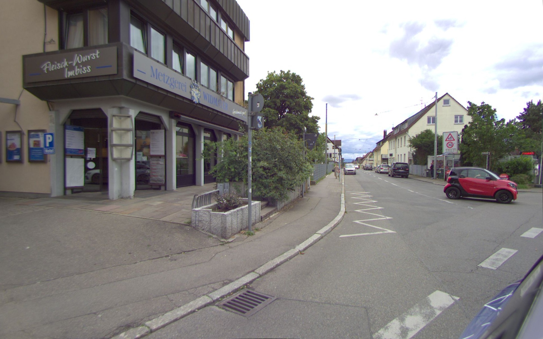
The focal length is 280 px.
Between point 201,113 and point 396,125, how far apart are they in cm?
5688

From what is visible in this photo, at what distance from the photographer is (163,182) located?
9.73 meters

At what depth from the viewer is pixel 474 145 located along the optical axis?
81.9 ft

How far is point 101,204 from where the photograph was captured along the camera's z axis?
6936 mm

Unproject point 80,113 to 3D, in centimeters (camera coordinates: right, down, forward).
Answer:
(-548, -149, 820)

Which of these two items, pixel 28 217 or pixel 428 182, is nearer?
pixel 28 217

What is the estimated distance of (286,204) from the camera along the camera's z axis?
10.00 metres

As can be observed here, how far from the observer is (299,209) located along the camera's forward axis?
9073 mm

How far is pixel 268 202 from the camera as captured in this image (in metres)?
8.67

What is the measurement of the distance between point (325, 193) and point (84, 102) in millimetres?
10522

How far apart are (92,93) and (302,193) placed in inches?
358

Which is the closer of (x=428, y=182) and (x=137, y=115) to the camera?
(x=137, y=115)

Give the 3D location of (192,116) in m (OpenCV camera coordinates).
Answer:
(-2.92, -1.84, 10.88)

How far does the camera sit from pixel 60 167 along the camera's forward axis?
8268mm

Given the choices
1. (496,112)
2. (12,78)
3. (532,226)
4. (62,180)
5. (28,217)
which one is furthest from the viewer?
(496,112)

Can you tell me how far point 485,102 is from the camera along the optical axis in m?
24.2

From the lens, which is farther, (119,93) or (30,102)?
(30,102)

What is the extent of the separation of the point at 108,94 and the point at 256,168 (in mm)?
4557

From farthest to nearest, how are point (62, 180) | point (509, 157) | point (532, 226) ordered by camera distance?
1. point (509, 157)
2. point (62, 180)
3. point (532, 226)

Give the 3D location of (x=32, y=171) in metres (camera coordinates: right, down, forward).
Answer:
(-7.29, 0.15, 8.71)

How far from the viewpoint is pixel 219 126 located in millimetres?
12405

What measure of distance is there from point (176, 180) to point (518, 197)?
1702 cm

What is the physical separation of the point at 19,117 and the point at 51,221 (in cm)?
547
